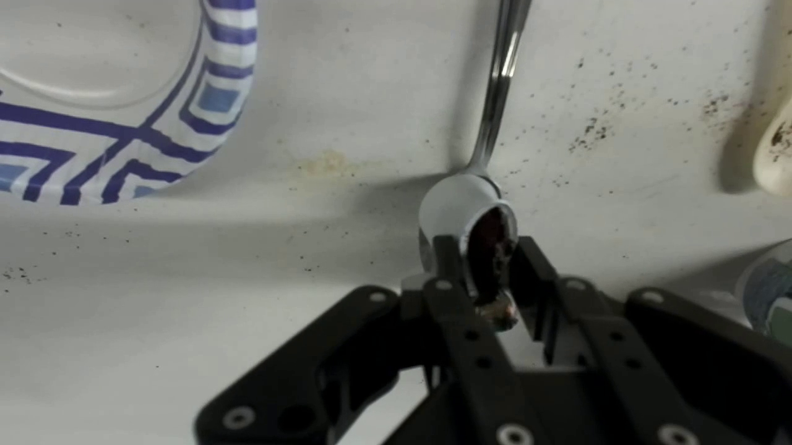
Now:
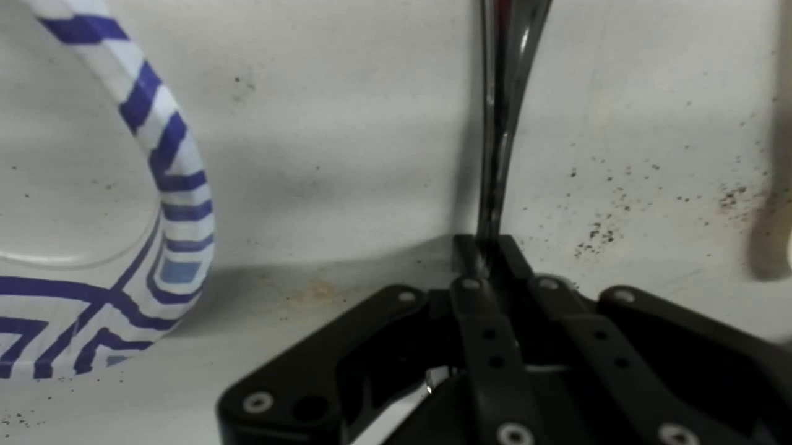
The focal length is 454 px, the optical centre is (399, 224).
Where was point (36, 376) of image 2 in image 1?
[63, 201]
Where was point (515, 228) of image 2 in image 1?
[520, 115]
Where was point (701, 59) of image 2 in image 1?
out of view
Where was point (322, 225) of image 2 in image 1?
[342, 92]
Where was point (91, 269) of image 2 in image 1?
[118, 109]
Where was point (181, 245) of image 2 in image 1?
[224, 69]
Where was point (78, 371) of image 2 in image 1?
[104, 200]
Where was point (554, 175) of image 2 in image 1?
[563, 63]
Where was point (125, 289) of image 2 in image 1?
[154, 126]
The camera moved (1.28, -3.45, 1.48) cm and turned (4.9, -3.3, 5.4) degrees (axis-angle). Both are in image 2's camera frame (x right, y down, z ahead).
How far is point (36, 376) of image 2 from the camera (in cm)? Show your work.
Match in image 1: (63, 201)
Lens distortion: small
Corrected for the turn = (63, 201) rotated by (-4.9, 3.3, -5.4) degrees = (102, 269)
Shift in y = 269 - 376 = -107 px
Pixels from centre = 269 - 224 = 45 px
Depth = (focal length * move down - pixels from centre * move ahead) / shift = (454 * (-3.45) - 45 * 1.48) / (-107) = (-1566.3 - 66.6) / (-107) = -1632.9 / (-107) = 15.3 cm
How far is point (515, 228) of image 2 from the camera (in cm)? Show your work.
Match in image 1: (520, 115)
Lens distortion: small
Corrected for the turn = (520, 115) rotated by (-4.9, 3.3, -5.4) degrees = (537, 142)
Shift in y = 142 - 228 = -86 px
Pixels from centre = 142 - 224 = -82 px
Depth = (focal length * move down - pixels from centre * move ahead) / shift = (454 * (-3.45) - (-82) * 1.48) / (-86) = (-1566.3 - (-121.36)) / (-86) = -1444.94 / (-86) = 16.8 cm
